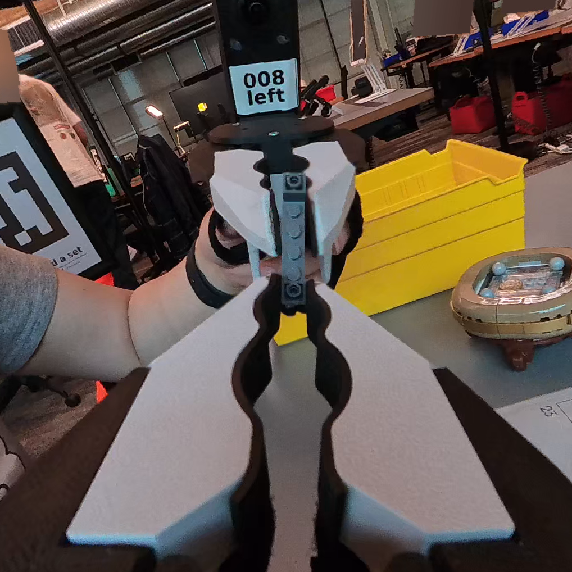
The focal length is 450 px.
> Based on this photo, what's the distance between the spot at x=302, y=557 and the spot at x=449, y=563 in millimeters?
223 mm
> Which is closest to the camera between the spot at x=449, y=563 and the spot at x=151, y=386?
The spot at x=449, y=563
> Work out which of the spot at x=302, y=557 and the spot at x=459, y=400 is closer to the camera.
The spot at x=459, y=400
> What's the distance to the spot at x=366, y=554 from the camera position in millimeters?
71 mm
